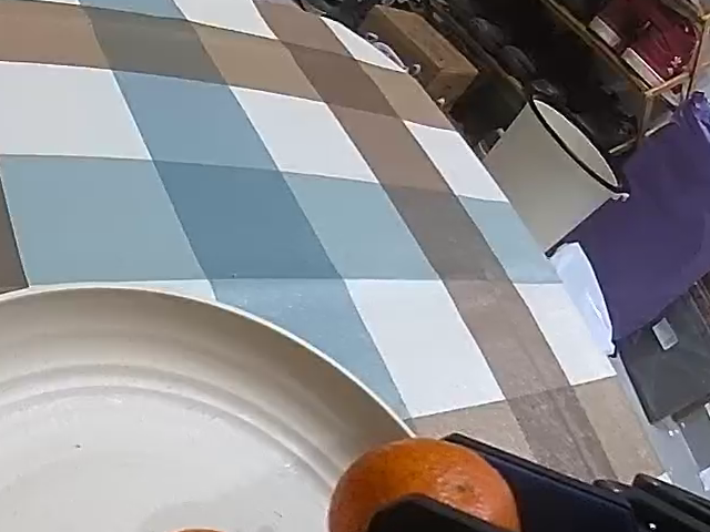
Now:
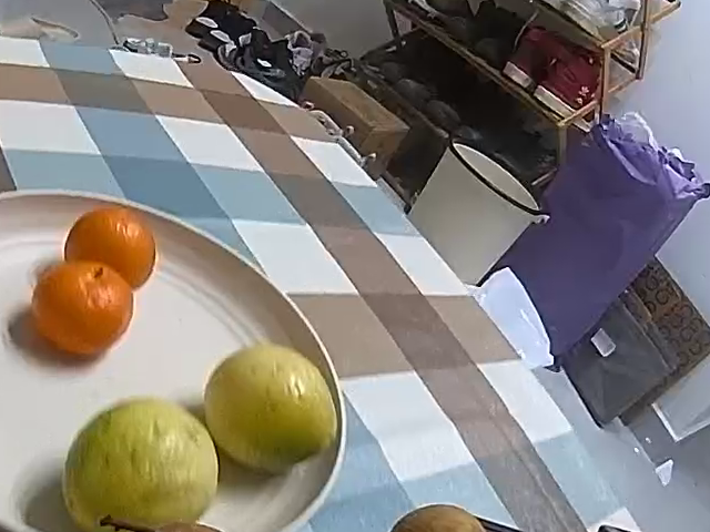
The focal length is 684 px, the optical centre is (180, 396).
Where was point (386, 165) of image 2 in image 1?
[451, 111]
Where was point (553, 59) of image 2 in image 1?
[646, 22]
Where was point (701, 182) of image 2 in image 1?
out of view
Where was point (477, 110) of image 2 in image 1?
[552, 61]
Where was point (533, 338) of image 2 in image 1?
[595, 323]
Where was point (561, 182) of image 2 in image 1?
[644, 158]
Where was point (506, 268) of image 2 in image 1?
[575, 243]
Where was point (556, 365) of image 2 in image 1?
[613, 350]
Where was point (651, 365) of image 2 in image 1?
out of view
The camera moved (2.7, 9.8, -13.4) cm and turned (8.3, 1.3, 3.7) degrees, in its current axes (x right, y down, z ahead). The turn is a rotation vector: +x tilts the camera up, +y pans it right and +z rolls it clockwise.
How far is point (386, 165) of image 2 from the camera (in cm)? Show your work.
Match in image 1: (451, 111)
Lens distortion: too large to triangulate
Depth by eye ≈ 159.1 cm
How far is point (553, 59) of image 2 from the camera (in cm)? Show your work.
Match in image 1: (646, 22)
Lens distortion: too large to triangulate
Depth by eye ≈ 122.0 cm
